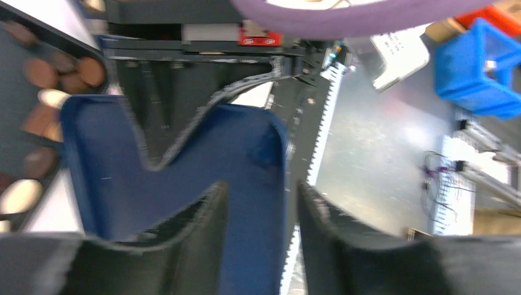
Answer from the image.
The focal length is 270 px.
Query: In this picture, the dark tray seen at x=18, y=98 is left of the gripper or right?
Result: left
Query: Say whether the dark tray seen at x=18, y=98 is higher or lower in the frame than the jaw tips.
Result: higher
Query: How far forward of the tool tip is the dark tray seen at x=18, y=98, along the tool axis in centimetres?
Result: 16.7
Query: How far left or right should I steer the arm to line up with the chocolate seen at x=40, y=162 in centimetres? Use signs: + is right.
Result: -25.4
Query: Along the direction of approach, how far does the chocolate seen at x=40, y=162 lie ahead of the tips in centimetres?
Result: 10.0
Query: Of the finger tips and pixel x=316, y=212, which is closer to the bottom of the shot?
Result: pixel x=316, y=212
